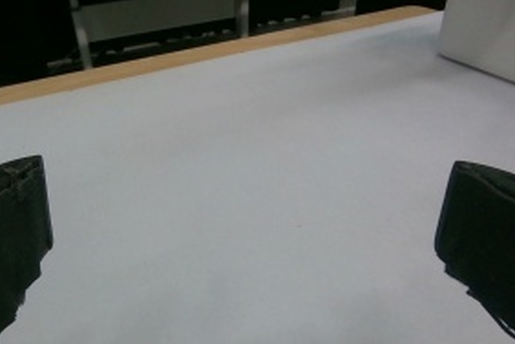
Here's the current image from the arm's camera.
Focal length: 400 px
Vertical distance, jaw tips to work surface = 10 cm.
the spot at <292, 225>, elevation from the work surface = 0 cm.
